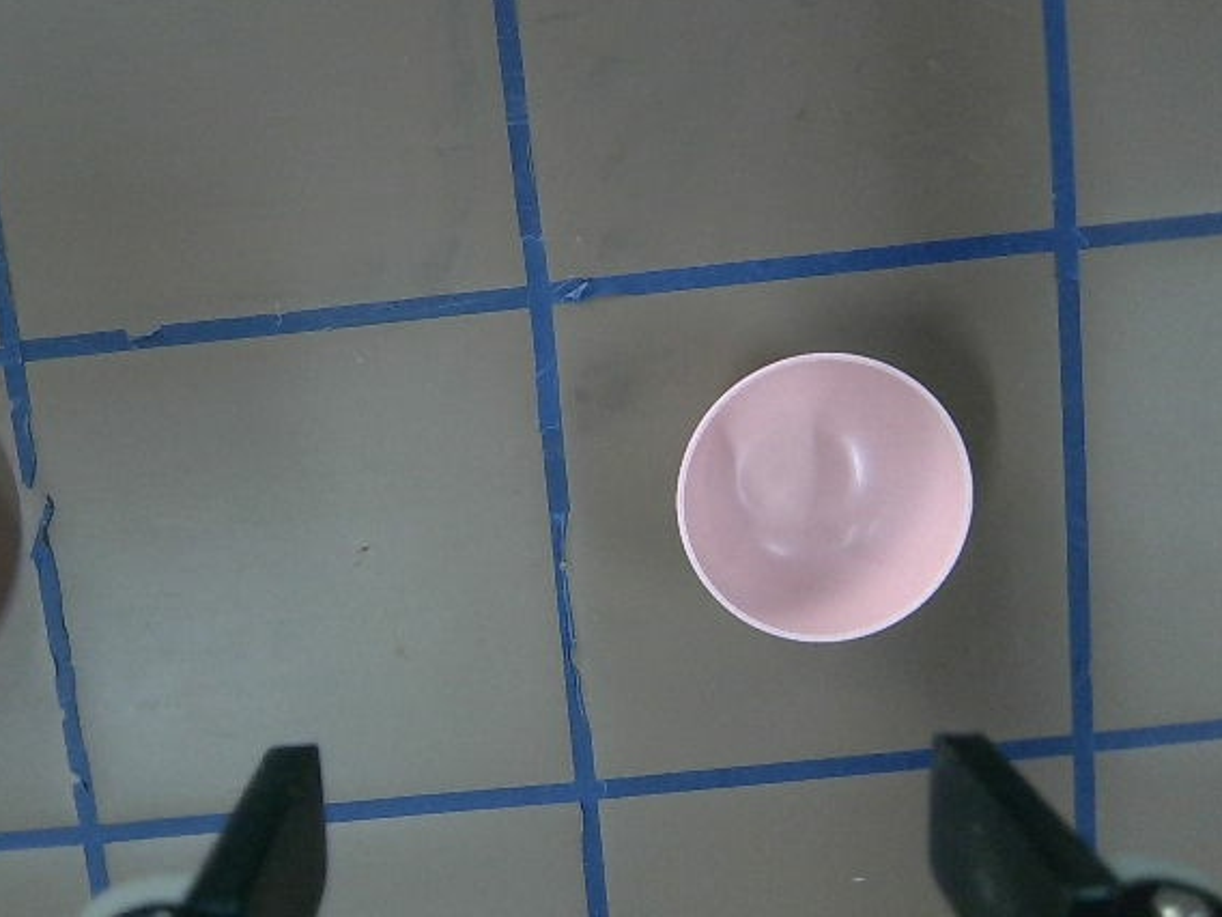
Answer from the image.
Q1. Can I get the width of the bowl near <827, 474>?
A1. Close to 11.7 centimeters.

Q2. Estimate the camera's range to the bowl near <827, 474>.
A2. It's about 44.8 centimeters away.

